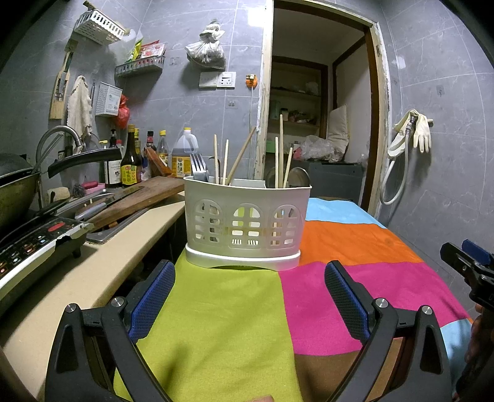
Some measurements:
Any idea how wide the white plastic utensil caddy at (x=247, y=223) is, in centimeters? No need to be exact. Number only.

18

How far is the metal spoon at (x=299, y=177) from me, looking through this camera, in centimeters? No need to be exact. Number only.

28

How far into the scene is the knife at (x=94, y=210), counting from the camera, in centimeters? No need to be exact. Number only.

38

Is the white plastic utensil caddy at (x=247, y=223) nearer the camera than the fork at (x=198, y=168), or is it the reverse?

white plastic utensil caddy

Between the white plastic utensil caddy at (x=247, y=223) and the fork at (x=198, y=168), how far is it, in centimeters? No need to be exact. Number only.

12

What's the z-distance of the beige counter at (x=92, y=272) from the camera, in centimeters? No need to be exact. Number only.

20

